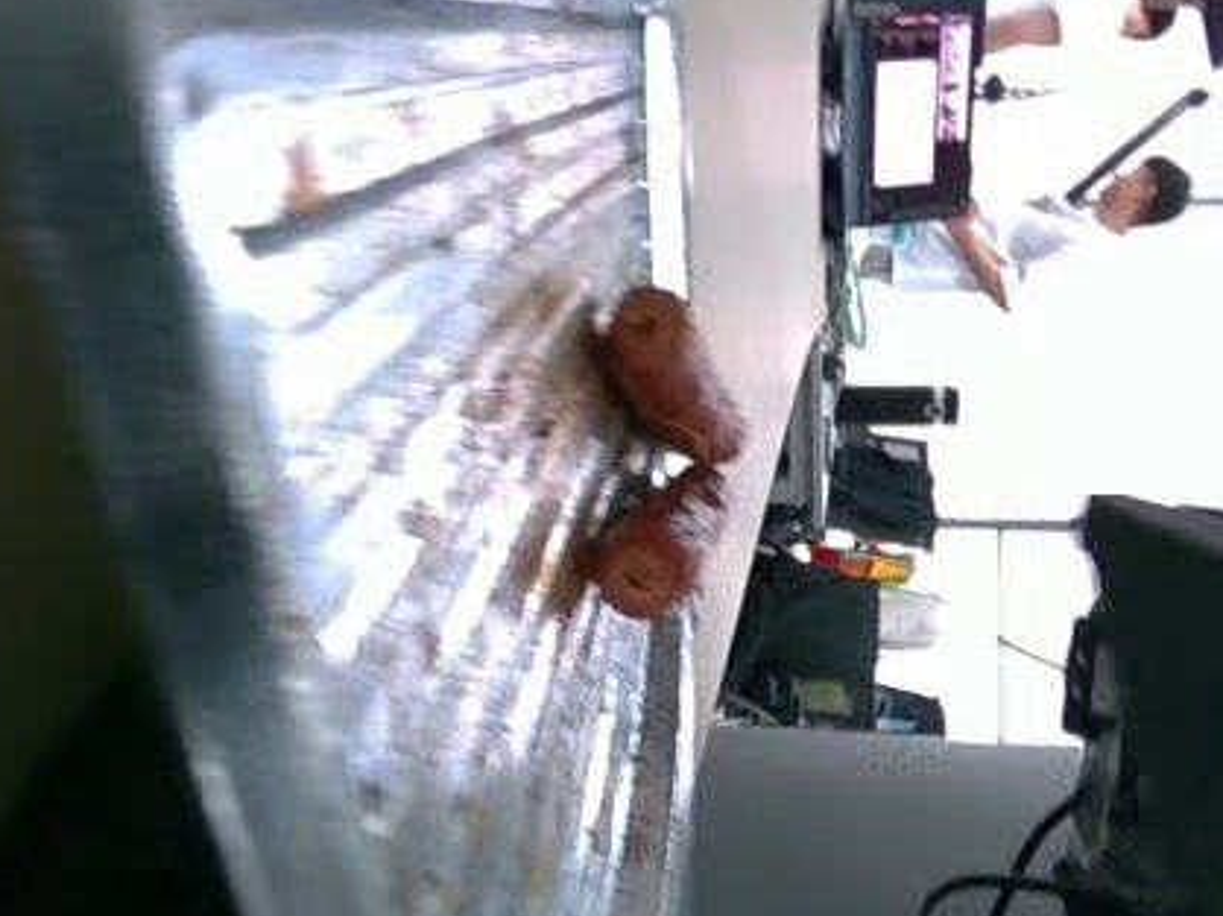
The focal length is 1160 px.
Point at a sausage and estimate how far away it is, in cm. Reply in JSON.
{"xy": [653, 551], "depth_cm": 18.6}
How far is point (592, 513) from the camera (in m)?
0.187
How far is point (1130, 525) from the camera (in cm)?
9.3
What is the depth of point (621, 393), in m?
0.203
